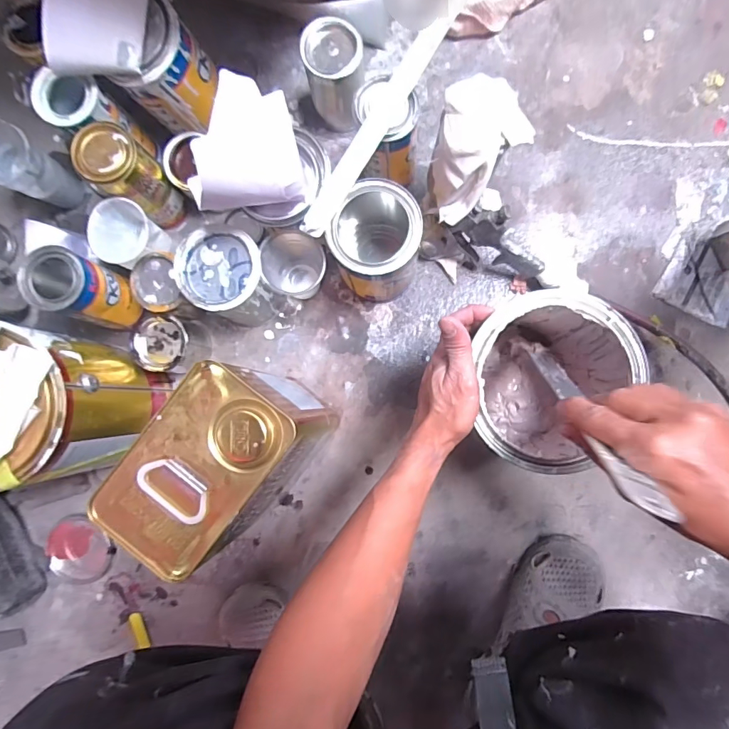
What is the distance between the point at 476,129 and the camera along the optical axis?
0.447m

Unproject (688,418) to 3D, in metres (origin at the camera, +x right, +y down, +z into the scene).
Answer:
(0.191, 0.032, 0.240)

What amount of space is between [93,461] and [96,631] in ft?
1.068

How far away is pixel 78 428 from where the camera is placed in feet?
1.496

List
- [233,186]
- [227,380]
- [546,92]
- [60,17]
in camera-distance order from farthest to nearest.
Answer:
[546,92], [60,17], [233,186], [227,380]

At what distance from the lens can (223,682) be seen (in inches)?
11.88

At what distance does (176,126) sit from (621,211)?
0.612 m

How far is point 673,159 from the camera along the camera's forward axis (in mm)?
597

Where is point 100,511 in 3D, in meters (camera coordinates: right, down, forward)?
(-0.218, 0.124, 0.369)

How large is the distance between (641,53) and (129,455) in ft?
2.682

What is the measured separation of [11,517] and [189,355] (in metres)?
0.353

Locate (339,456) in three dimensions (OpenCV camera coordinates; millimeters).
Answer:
(-33, 132, 605)

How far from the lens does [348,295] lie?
61.9 cm

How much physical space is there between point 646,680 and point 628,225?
1.860 feet

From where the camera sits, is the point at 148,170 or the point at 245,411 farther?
the point at 148,170

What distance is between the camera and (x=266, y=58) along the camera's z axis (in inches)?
26.07

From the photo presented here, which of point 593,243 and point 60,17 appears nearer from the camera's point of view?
point 60,17

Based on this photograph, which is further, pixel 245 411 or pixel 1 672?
pixel 1 672

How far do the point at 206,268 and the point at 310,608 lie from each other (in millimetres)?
400

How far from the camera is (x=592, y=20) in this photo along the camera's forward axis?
0.625 meters

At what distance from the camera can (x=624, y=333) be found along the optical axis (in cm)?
38.2

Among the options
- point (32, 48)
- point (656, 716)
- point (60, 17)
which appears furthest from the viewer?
point (32, 48)

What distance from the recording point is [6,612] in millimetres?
584
